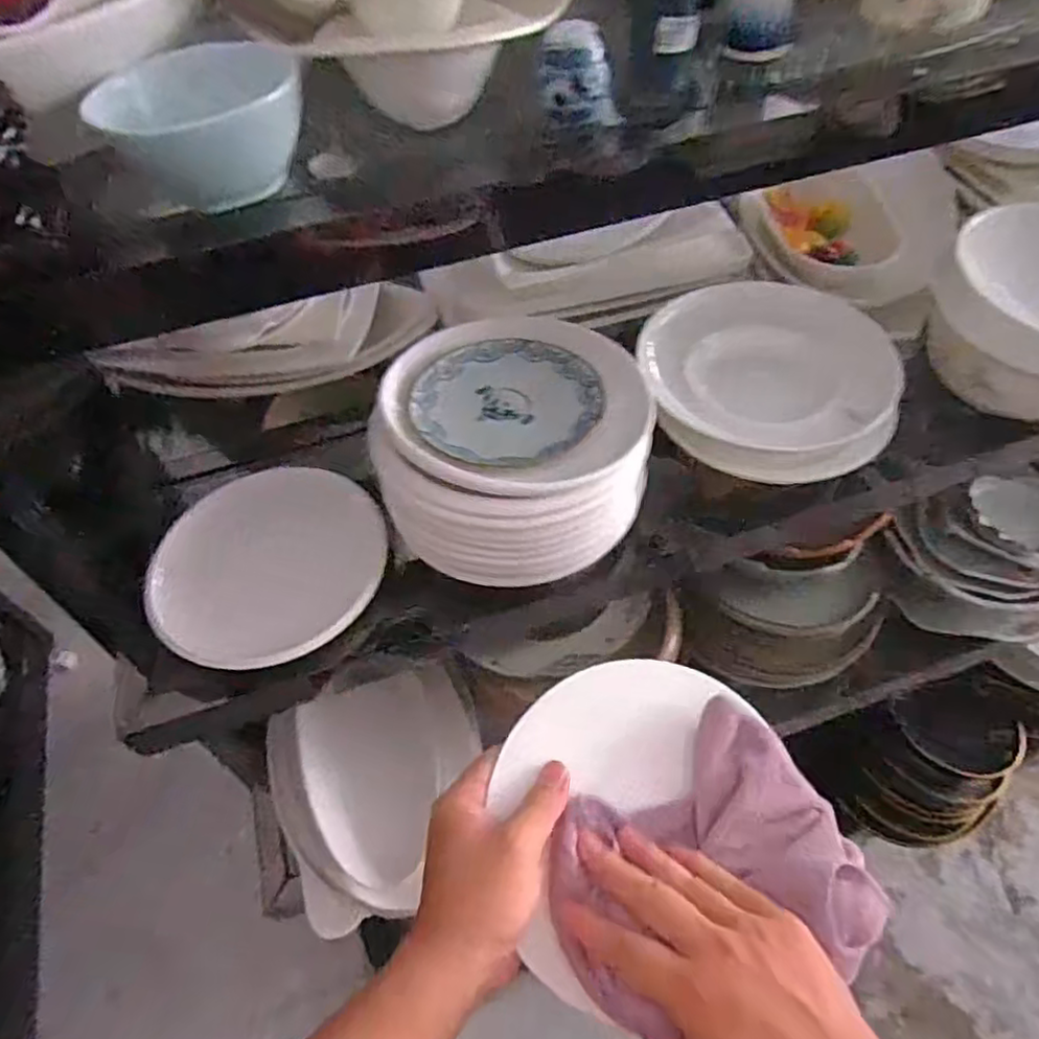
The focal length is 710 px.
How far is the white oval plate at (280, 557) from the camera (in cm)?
65.3
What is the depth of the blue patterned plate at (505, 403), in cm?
64.0
